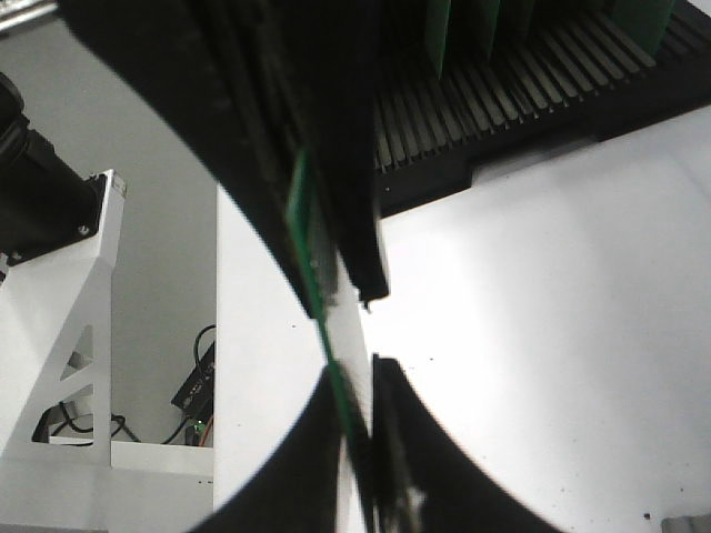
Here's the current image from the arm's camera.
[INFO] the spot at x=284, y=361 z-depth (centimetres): 34.2
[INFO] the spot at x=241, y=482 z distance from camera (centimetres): 30.6
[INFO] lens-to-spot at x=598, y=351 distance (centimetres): 28.2
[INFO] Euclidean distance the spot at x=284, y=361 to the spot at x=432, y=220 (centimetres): 13.4
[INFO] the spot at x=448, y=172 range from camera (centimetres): 36.4
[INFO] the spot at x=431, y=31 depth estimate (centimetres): 41.8
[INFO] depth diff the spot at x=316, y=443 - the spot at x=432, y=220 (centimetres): -28.5
